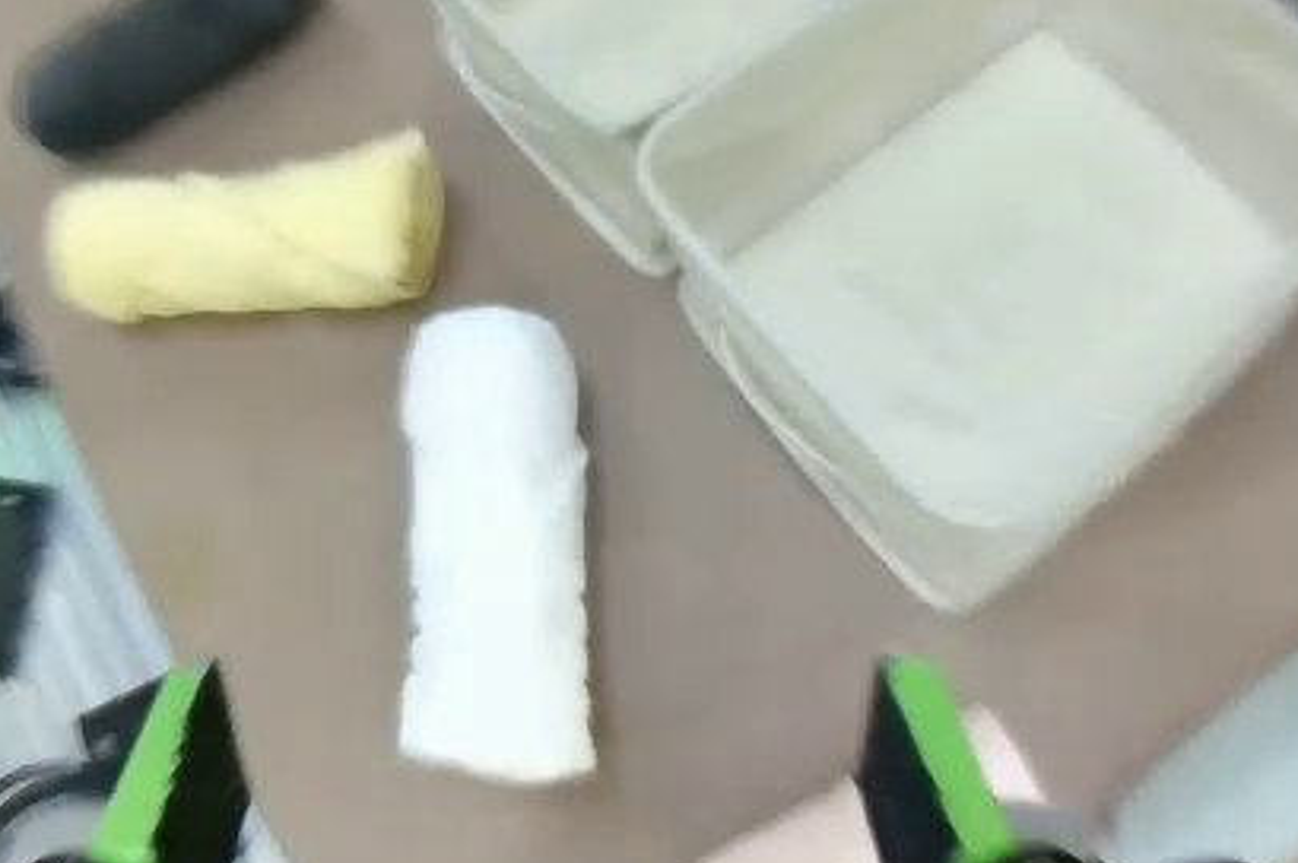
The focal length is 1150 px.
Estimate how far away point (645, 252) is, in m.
0.59
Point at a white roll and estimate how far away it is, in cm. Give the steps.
Pixel: (496, 544)
Edge pixels: (496, 306), (496, 782)
Size in pixels = 782 − 306 = 476 px
True size ≈ 21.2 cm
Distance from the camera = focal length × true size ÷ size in pixels = 1150 × 21.2 ÷ 476 = 51.2 cm
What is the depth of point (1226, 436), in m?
0.49
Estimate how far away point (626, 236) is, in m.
0.59
